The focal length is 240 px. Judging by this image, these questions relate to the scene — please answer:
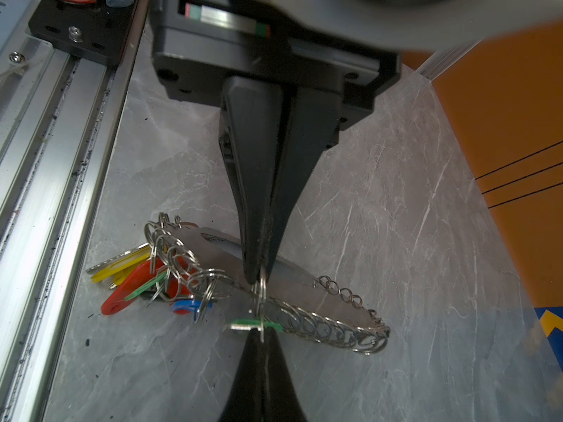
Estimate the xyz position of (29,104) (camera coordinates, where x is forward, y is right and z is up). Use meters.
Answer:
(0.173, -0.205, 0.081)

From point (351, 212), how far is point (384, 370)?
164 millimetres

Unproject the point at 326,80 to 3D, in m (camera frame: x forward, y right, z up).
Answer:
(0.091, 0.017, 0.047)

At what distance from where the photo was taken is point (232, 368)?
18.4 centimetres

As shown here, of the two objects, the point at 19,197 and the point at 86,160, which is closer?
the point at 19,197

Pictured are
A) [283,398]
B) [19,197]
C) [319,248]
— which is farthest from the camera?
[319,248]

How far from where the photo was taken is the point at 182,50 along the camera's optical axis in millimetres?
73

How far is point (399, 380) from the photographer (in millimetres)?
264

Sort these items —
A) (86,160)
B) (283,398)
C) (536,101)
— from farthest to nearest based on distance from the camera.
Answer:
(536,101) → (86,160) → (283,398)

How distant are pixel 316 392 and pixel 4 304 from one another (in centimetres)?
23.3

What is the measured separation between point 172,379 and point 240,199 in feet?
0.441

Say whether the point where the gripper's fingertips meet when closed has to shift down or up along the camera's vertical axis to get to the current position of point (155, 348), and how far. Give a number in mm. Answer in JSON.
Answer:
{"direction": "down", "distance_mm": 43}

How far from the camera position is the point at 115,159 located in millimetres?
192

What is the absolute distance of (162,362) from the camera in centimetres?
16.2

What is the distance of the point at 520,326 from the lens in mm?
435

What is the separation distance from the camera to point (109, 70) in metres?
0.221

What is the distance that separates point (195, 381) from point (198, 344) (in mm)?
21

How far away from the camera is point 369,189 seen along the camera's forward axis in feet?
1.186

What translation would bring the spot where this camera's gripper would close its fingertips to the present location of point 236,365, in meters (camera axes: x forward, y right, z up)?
(0.091, -0.027, -0.065)

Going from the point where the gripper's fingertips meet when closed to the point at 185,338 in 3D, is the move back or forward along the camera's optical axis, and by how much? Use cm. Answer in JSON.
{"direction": "forward", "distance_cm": 7.9}

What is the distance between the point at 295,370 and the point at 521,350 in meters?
0.418

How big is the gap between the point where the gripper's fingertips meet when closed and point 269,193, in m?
0.054

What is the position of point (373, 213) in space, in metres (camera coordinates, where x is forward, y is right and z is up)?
(0.345, 0.127, -0.003)

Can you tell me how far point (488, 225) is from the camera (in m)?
0.524

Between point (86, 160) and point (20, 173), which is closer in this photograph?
point (20, 173)

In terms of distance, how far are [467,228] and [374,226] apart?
0.840ft

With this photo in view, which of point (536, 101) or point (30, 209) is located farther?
point (536, 101)
